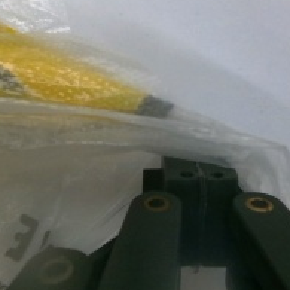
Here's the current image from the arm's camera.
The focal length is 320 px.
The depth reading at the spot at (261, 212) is 7.2 cm.
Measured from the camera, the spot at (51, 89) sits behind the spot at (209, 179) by 4.8 cm.
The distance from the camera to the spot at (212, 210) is 8.5 cm.
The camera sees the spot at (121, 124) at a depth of 12.2 cm.
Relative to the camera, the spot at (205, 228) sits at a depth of 8.5 cm.
